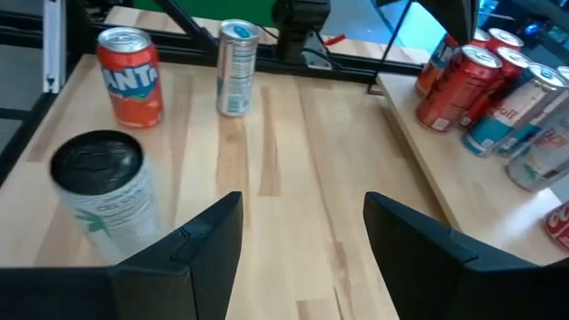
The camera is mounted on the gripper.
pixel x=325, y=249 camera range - 13.7 inches
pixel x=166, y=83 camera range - 19.0 inches
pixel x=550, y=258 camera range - 13.7 inches
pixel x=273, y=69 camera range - 21.9 inches
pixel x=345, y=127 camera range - 19.8 inches
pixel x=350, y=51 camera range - 27.1 inches
